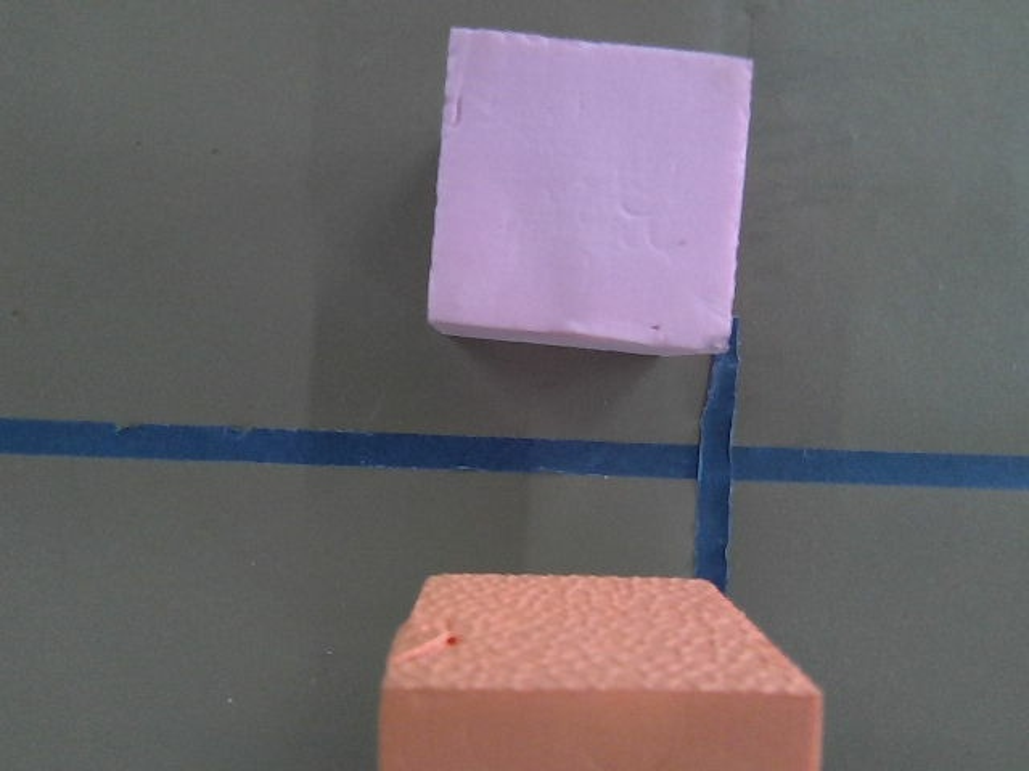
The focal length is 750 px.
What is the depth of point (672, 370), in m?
0.207
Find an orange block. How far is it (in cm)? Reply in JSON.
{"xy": [603, 680], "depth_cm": 8.7}
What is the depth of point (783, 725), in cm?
8.4
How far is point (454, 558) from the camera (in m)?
0.204
